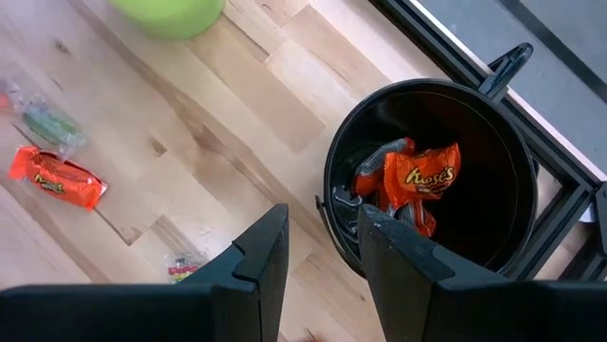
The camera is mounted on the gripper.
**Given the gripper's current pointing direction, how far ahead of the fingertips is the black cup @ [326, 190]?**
82 mm

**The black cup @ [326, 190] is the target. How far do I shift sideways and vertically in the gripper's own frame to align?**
5 mm to the right and 25 mm down

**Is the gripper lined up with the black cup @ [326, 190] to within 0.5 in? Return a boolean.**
false

